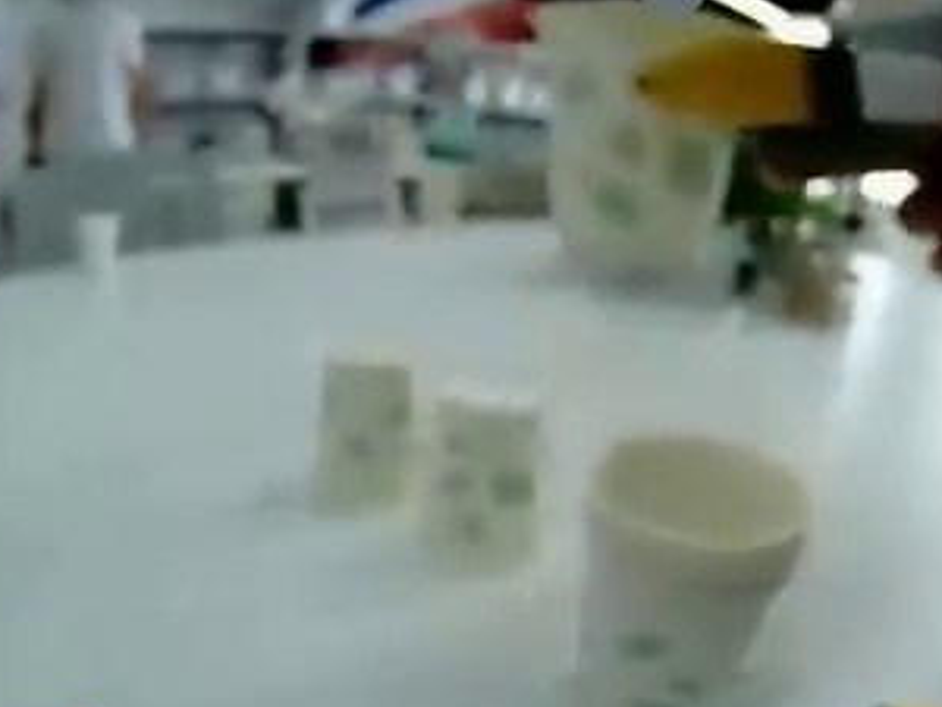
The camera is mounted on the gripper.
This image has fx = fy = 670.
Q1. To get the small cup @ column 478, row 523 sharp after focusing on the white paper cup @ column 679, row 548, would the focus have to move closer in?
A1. no

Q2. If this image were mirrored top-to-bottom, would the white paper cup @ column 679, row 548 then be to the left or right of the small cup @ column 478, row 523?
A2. right

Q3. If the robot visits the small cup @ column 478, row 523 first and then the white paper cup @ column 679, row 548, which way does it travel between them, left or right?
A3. right

